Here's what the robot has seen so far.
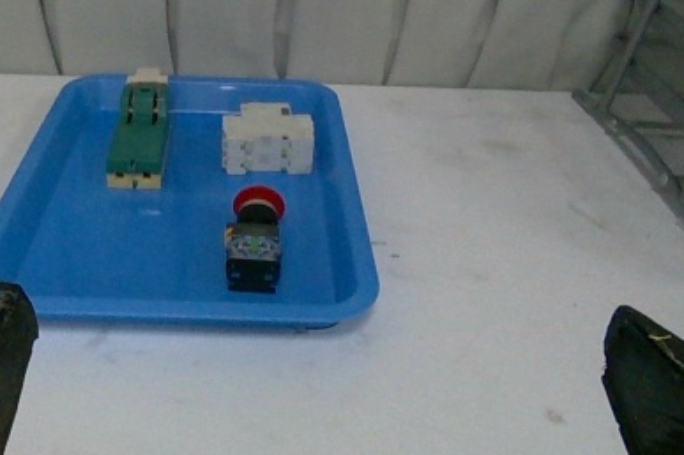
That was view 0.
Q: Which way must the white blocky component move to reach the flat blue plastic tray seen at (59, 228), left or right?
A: left
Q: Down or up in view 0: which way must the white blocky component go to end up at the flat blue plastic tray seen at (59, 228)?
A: down
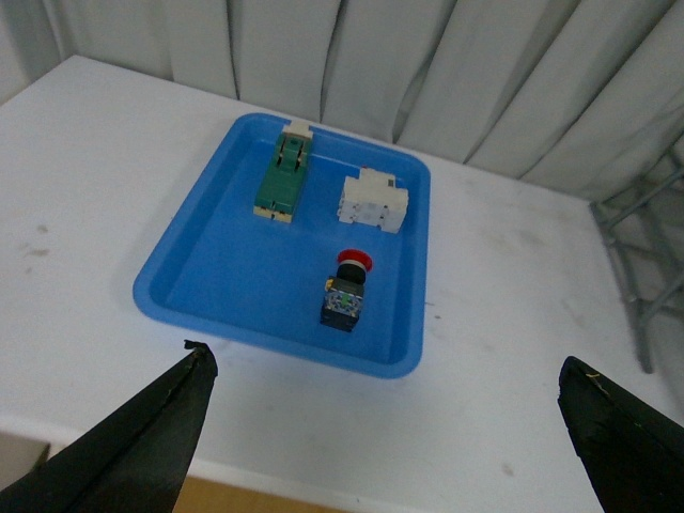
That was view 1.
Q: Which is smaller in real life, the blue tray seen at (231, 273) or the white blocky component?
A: the white blocky component
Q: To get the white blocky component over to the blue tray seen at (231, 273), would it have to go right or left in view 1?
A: left
